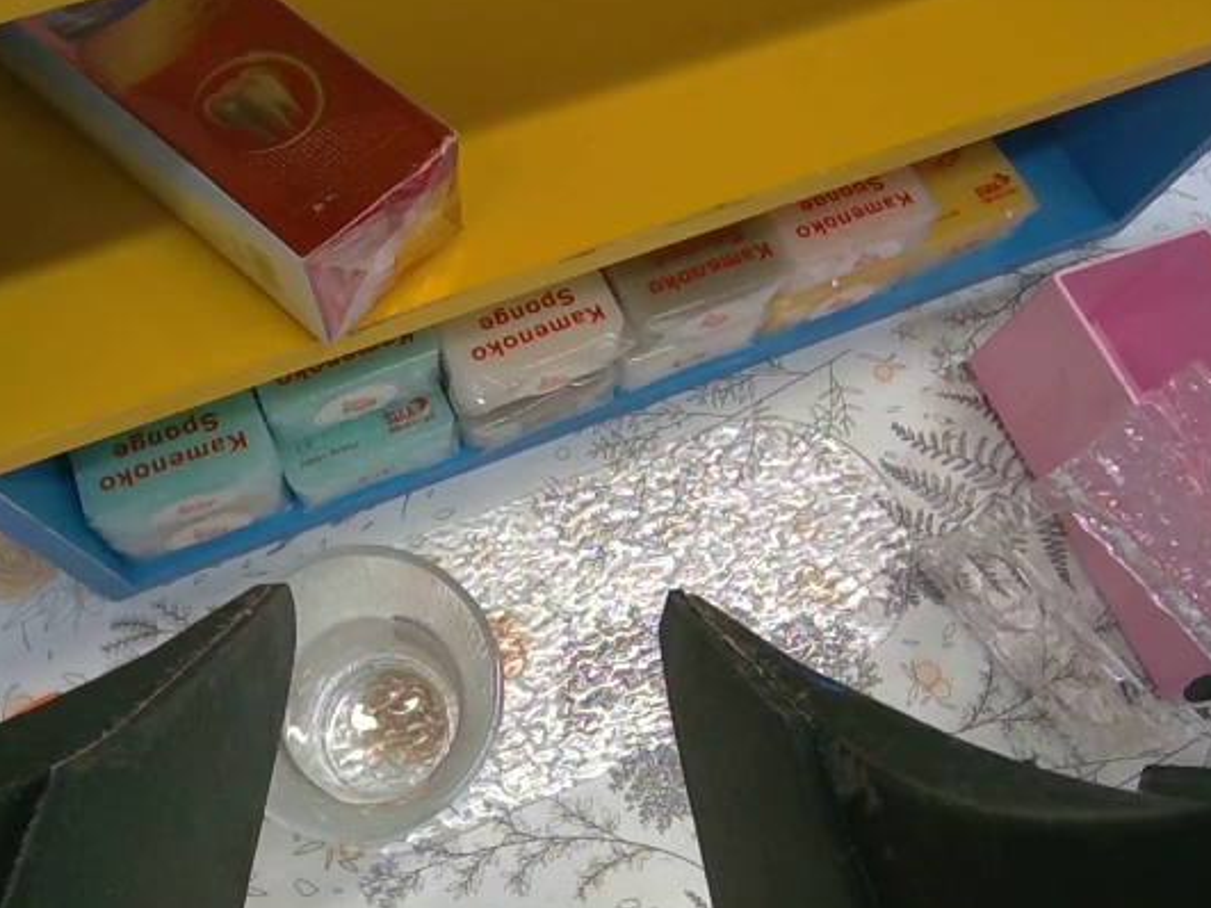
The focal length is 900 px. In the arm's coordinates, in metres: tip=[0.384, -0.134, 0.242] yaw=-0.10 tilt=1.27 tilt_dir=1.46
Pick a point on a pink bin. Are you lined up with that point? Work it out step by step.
Pink bin: pixel (1038, 382)
Where the gripper would land if it went straight down: (469, 721)
Gap right in the picture ~ 0.237 m
Gap up in the picture ~ 0.150 m
Picture right, in the arm's axes = (cos(yaw), sin(yaw)) = (cos(-0.10), sin(-0.10)) = (0.995, -0.100)
Picture up, in the arm's axes = (-sin(yaw), cos(yaw)) = (0.100, 0.995)
Move = gap right * picture right + gap up * picture up = 0.237 * (0.995, -0.100) + 0.150 * (0.100, 0.995) = (0.251, 0.126) m
Target = tip + move = (0.384, -0.134) + (0.251, 0.126) = (0.635, -0.008) m
Distance to move = sqrt(0.251**2 + 0.126**2) = 0.281 m
Lined up (within 0.02 m)? 0.281 >= 0.02, so no
